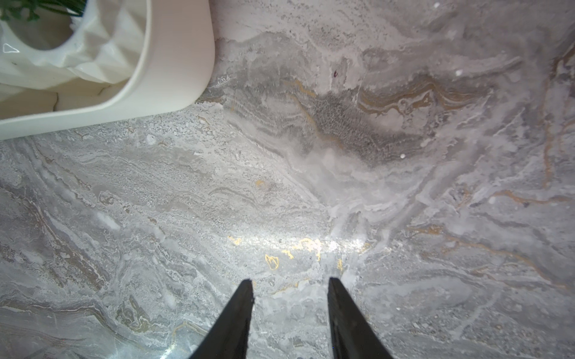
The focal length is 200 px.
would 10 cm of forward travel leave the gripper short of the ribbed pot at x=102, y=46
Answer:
nope
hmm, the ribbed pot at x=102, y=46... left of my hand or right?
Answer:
left
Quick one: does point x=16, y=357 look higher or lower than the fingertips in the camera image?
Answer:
lower
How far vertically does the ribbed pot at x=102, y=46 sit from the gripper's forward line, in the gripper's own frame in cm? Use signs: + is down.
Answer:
-9.8
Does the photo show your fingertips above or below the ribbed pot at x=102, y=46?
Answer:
below
